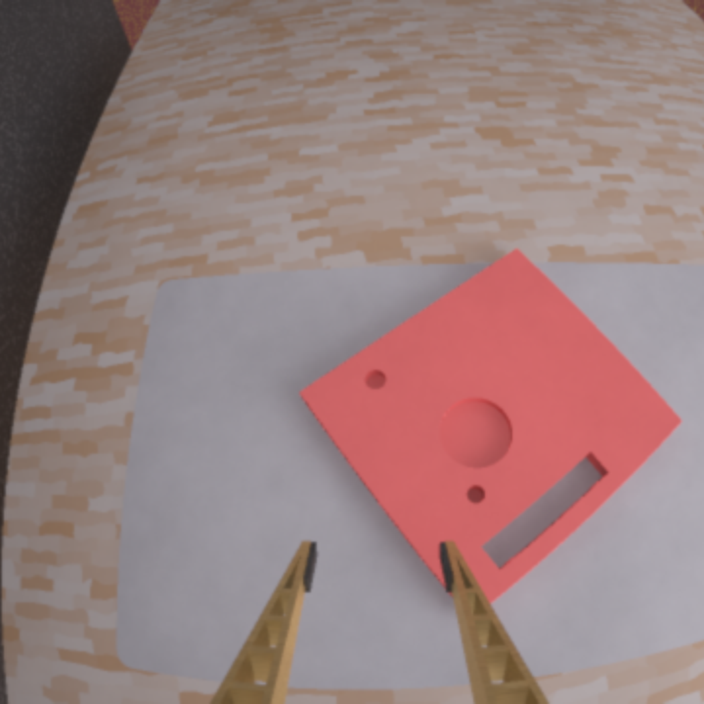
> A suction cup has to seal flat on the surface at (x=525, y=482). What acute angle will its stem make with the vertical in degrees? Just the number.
0
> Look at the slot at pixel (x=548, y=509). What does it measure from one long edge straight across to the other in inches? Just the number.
0.7
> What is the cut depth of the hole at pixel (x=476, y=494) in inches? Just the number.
0.4
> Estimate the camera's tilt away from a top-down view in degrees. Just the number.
27
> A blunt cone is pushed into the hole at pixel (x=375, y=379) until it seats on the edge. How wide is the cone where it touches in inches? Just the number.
0.5
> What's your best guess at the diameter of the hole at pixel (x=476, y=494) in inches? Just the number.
0.4
